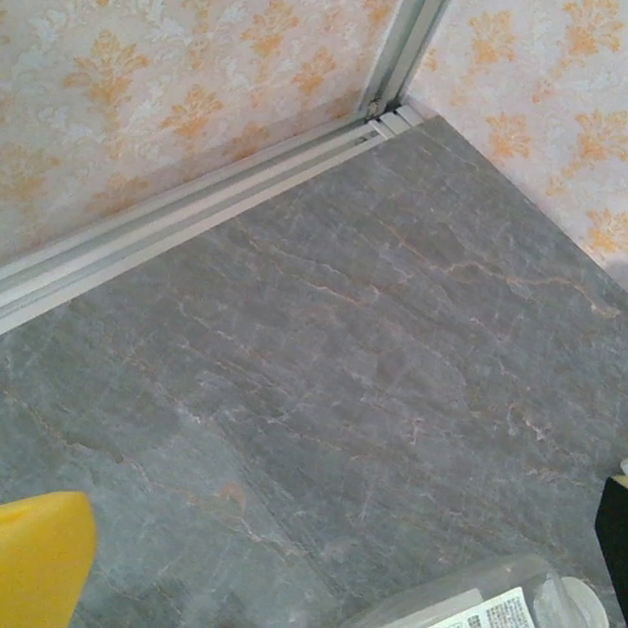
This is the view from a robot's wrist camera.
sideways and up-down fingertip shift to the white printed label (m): 0.095 to the right and 0.199 down
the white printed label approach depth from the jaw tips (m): 0.122
